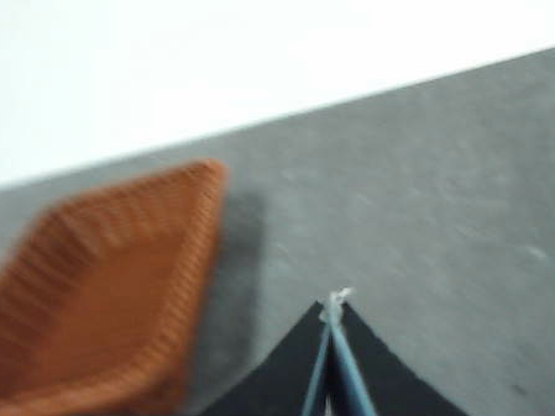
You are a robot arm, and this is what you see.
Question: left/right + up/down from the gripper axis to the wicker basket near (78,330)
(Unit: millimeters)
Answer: 214 mm left, 193 mm down

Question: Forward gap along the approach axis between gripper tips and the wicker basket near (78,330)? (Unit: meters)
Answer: Roughly 0.281 m

